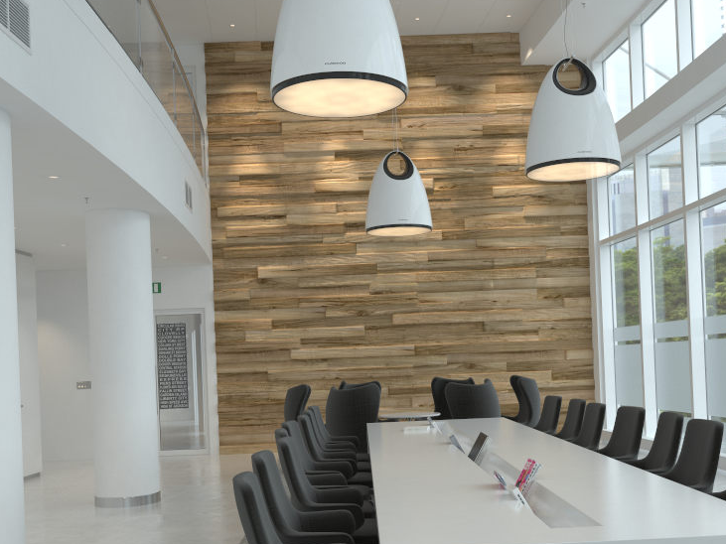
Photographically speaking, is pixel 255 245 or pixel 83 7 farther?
pixel 255 245

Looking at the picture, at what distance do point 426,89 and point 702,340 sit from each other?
20.8ft

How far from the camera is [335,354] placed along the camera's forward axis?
14281 millimetres

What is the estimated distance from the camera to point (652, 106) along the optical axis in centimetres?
1103

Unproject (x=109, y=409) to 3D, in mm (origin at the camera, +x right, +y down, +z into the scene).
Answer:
(-2617, 1426, 9143)

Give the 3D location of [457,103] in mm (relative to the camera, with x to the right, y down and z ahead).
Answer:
(1547, -2730, 14636)

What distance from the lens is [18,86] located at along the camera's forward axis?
216 inches

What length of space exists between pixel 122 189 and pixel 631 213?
7852 mm

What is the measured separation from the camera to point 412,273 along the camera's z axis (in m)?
14.4

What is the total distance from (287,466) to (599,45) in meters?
10.9

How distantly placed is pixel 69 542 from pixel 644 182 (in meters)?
9.08

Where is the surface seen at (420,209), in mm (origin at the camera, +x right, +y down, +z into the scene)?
(735, -781, 11285)

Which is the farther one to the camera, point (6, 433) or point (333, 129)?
point (333, 129)

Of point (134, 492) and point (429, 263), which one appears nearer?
point (134, 492)

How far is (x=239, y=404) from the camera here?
1425cm

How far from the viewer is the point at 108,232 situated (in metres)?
9.32

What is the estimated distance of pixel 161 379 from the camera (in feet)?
47.5

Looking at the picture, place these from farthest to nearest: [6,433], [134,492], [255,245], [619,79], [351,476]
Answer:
[255,245] > [619,79] > [134,492] > [351,476] > [6,433]

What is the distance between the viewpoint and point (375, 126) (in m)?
14.7

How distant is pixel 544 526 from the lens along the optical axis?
129 inches

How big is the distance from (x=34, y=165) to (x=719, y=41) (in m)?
6.73

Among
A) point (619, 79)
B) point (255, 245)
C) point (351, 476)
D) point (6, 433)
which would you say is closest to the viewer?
point (6, 433)

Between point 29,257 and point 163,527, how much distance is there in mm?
6038
